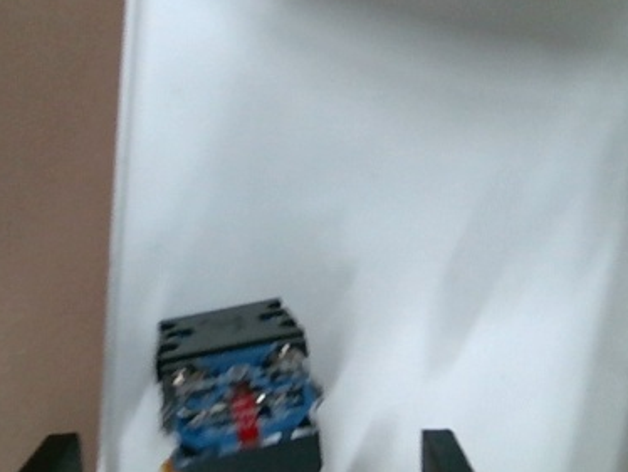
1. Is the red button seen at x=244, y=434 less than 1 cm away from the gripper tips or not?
no
